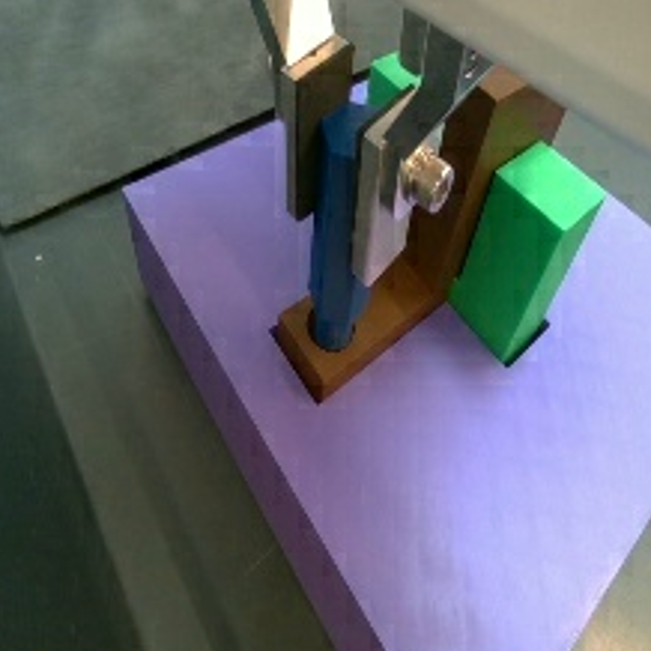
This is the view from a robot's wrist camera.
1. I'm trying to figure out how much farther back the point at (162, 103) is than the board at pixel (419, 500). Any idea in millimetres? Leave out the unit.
156
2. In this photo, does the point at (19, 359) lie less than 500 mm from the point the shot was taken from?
Yes
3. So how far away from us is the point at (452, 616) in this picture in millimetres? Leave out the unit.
147
